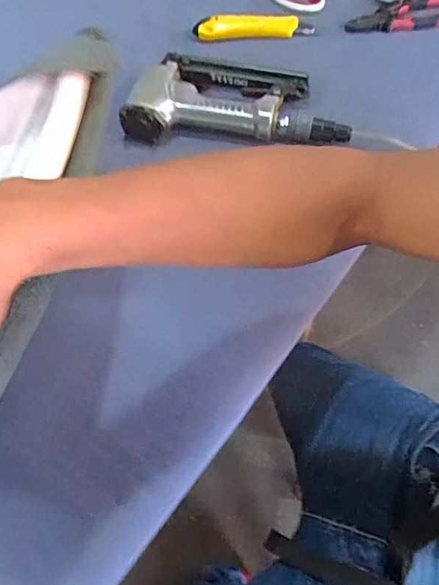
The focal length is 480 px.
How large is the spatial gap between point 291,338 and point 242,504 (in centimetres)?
73.3

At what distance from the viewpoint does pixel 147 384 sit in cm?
42.7

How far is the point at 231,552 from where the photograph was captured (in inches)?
40.68

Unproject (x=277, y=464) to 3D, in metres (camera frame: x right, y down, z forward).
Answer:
(0.132, 0.388, 1.089)

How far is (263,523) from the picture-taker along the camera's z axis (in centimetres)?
105.8

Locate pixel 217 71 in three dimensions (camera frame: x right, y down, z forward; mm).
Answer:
(-2, -266, 578)

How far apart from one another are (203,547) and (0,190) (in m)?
0.98

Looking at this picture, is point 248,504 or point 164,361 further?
point 248,504

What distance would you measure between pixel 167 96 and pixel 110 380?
1.066 feet

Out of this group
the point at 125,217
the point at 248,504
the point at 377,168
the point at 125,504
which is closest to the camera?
the point at 125,217

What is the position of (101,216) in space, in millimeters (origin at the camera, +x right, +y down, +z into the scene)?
(-59, -38, 242)

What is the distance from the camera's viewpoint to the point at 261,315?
0.45 m

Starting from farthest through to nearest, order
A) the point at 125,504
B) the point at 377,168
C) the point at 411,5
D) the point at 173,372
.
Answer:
1. the point at 411,5
2. the point at 173,372
3. the point at 125,504
4. the point at 377,168

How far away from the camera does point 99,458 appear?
396 mm

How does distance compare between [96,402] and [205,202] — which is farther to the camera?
[96,402]

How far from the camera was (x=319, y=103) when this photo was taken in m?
0.58

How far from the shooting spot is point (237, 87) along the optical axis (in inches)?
22.61

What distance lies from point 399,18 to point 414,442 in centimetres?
53.1

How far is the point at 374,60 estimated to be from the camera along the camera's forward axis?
0.59 metres

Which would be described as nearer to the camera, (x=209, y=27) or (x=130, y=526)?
(x=130, y=526)

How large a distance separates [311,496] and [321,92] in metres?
0.49

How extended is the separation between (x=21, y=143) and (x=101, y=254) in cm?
13.4

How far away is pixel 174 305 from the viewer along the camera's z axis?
1.438ft
